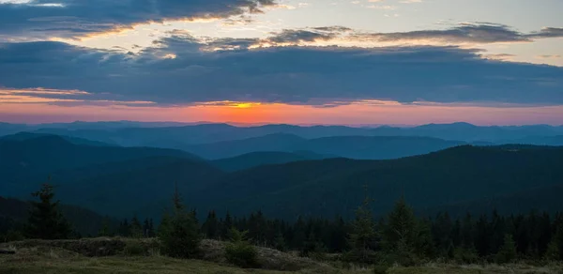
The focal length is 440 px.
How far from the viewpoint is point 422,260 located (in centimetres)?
2567

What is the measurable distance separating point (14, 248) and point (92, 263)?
7.33 m

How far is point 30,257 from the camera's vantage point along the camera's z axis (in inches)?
760

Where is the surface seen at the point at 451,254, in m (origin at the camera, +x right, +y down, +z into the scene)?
(22.40, 15.49, 58.00)

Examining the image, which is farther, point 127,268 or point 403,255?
point 403,255

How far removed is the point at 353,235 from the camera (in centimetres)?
2608

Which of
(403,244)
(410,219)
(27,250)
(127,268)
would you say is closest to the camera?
(127,268)

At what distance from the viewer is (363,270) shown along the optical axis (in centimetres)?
2014

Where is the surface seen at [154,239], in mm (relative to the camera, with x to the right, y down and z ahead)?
(-7375, 5960, 25578)

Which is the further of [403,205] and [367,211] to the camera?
[403,205]

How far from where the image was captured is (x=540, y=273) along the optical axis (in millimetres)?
19141

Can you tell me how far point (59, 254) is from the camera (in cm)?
2141

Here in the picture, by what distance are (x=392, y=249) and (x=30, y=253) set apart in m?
21.9

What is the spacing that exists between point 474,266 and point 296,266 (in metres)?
9.13

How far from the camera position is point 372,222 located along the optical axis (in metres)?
27.6

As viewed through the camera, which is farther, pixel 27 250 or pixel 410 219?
pixel 410 219

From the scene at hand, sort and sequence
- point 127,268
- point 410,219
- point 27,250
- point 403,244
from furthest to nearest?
point 410,219, point 403,244, point 27,250, point 127,268

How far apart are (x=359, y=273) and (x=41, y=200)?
3752 centimetres

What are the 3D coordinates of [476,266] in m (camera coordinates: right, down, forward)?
(9.64, 6.43, 21.83)

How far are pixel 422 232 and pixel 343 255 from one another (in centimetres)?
2328

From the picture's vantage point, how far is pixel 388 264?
2211cm

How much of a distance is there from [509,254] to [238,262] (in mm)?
30813

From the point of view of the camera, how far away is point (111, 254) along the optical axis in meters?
22.9
